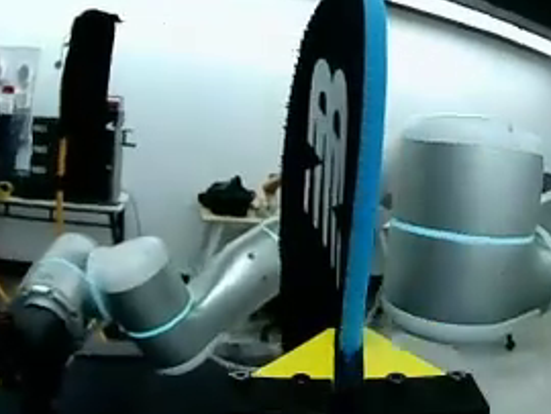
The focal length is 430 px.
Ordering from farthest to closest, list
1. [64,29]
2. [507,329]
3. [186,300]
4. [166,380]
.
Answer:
[64,29] > [166,380] > [186,300] > [507,329]

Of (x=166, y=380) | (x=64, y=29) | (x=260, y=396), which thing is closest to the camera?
(x=260, y=396)

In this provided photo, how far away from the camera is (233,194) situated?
2.795m

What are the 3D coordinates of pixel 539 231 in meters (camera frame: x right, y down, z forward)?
(0.229, 0.026, 0.327)

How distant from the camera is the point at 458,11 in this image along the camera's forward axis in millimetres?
3053

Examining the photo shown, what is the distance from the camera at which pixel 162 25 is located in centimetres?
291.1

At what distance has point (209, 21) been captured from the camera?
9.774ft

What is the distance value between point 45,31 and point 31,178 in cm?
110.7

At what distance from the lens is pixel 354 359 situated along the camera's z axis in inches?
3.75

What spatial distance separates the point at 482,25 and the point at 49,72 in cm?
355.1

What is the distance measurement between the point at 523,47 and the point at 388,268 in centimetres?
426.8

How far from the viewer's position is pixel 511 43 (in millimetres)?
3492

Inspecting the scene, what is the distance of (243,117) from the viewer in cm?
313.5

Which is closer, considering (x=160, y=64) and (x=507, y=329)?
(x=507, y=329)

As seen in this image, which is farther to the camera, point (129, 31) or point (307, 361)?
point (129, 31)

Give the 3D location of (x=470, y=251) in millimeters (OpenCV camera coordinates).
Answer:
(136, 34, 282)

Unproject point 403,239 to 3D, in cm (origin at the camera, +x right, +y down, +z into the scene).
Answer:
(9.6, 2.6, 31.6)

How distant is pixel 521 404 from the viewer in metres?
1.893

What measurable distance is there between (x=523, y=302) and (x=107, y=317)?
0.458 metres

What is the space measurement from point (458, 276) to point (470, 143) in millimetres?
96

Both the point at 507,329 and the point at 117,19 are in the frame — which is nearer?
the point at 507,329

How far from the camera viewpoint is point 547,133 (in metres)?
3.757

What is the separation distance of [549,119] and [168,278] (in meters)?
4.482
